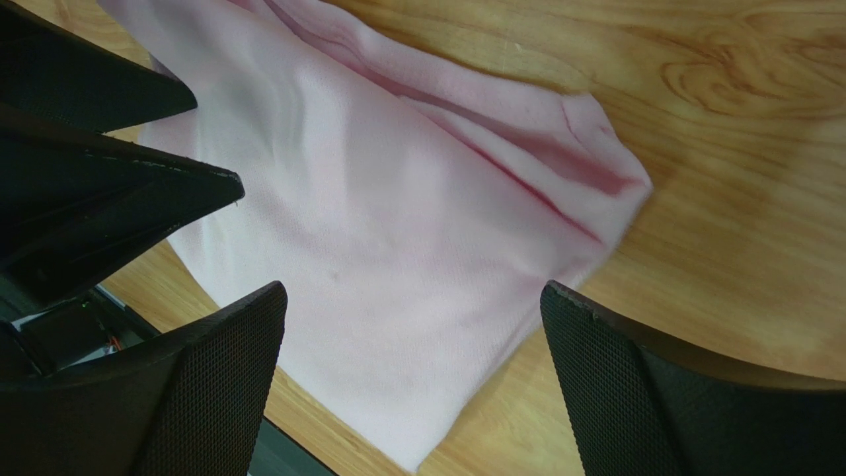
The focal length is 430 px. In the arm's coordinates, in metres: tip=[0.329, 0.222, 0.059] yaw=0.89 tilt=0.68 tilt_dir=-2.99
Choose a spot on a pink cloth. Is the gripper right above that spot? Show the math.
Pink cloth: at (447, 186)
Going straight down, the gripper lands at: (461, 245)
Gap right in the image ≈ -0.006 m
Gap up in the image ≈ 0.025 m
Image right, in the arm's axes = (cos(yaw), sin(yaw)) = (cos(0.89), sin(0.89)) = (0.629, 0.777)
Image up, in the arm's axes = (-sin(yaw), cos(yaw)) = (-0.777, 0.629)
Move = gap right × image right + gap up × image up = -0.006 × (0.629, 0.777) + 0.025 × (-0.777, 0.629) = (-0.023, 0.011) m
Target = tip + move = (0.329, 0.222) + (-0.023, 0.011) = (0.306, 0.233) m
Distance to move = √((-0.023)² + 0.011²) = 0.025 m
Lined up (within 0.02 m)? 0.025 ≥ 0.02, so no
